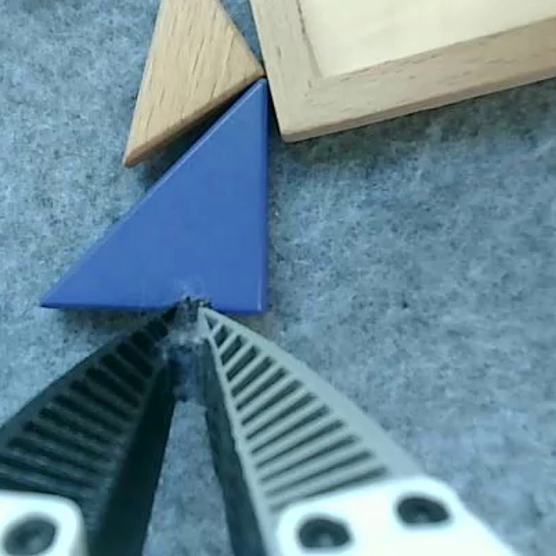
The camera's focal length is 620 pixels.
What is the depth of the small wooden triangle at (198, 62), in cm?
12.4
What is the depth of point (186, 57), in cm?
12.5
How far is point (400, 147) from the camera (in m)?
0.13
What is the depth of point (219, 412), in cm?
9.8
